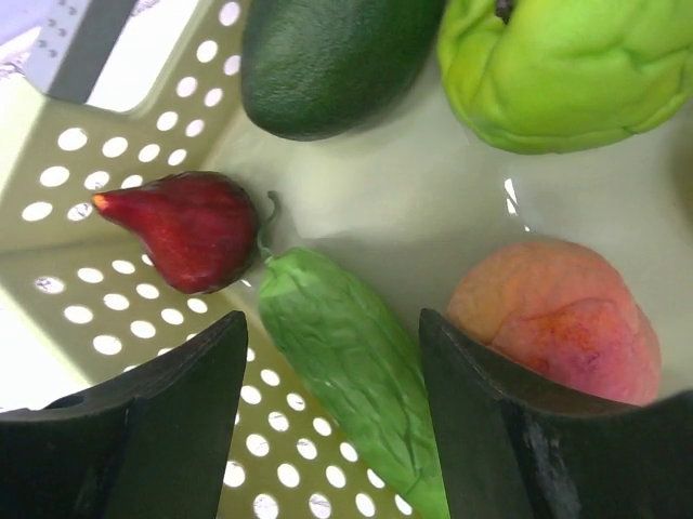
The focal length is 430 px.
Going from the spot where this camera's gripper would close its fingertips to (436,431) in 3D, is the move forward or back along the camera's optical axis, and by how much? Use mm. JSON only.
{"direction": "back", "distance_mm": 35}

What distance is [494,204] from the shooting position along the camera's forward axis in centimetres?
16.2

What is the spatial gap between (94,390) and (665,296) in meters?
0.175

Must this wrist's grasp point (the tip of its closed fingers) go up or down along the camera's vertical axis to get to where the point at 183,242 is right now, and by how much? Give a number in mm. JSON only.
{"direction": "up", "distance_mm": 26}

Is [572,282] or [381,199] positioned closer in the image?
[572,282]

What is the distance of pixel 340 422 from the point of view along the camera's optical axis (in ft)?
0.503

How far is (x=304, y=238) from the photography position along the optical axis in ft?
0.611

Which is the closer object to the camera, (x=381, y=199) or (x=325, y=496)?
(x=325, y=496)

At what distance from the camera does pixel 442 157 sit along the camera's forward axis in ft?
0.539

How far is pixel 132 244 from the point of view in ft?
0.563

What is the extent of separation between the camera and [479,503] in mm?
78

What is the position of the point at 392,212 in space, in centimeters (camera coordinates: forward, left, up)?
(17.3, -1.8, 2.0)

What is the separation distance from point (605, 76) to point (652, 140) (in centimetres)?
6.9

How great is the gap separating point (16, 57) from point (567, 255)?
0.277m

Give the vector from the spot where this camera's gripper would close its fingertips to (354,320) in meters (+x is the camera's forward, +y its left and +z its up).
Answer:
(-0.003, -0.008, -0.001)

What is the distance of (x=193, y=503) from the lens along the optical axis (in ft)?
0.301

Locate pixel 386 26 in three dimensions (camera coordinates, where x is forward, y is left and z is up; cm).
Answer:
(12.1, -1.1, 6.8)

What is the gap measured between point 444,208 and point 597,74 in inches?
3.11

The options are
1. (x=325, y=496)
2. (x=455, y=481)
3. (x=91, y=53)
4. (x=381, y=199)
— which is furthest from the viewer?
(x=381, y=199)

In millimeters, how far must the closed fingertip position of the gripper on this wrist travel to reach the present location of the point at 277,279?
24

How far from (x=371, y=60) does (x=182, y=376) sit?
102mm

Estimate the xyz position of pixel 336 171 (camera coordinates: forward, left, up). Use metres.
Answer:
(0.177, 0.005, 0.038)

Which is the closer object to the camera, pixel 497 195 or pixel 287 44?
pixel 287 44

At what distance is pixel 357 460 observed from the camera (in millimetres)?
162

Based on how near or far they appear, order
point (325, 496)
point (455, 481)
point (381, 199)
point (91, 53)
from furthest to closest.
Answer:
point (381, 199)
point (325, 496)
point (91, 53)
point (455, 481)

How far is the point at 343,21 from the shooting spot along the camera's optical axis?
12.0 centimetres

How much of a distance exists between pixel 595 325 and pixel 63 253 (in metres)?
0.168
